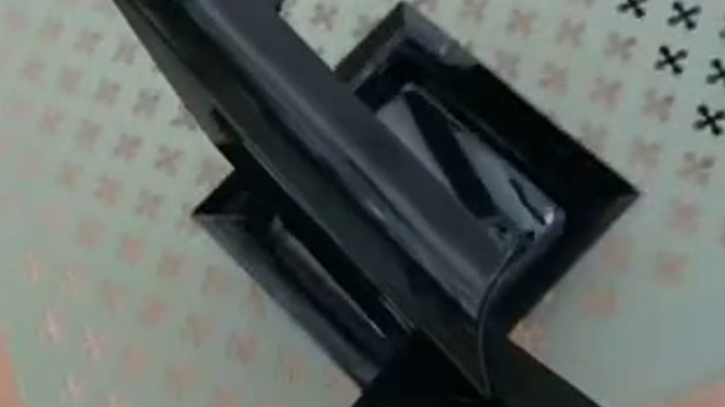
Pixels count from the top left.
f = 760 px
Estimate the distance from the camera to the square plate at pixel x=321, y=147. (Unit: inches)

about 3.5 inches

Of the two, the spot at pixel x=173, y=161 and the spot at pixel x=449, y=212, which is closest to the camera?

the spot at pixel x=449, y=212

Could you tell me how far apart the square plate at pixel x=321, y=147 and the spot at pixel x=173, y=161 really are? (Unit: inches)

about 3.8 inches

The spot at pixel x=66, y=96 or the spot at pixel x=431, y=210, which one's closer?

the spot at pixel x=431, y=210

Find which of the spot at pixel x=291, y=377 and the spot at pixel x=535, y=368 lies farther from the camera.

the spot at pixel x=291, y=377

